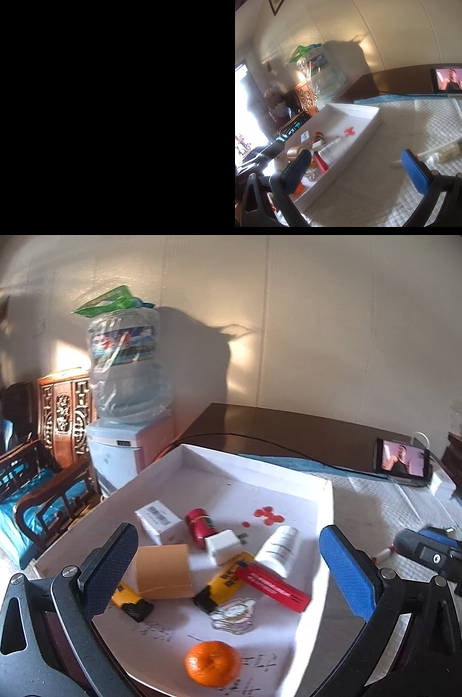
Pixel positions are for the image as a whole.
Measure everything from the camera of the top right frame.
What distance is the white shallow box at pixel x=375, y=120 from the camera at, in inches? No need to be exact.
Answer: About 9 in.
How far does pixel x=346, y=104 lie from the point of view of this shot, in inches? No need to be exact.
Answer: About 13 in.
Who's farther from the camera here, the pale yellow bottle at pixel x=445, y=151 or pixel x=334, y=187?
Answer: Pixel x=334, y=187.
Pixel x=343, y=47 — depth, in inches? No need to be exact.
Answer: About 28 in.
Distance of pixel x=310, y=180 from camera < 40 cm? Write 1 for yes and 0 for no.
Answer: 1
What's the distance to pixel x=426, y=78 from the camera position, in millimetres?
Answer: About 329 mm.
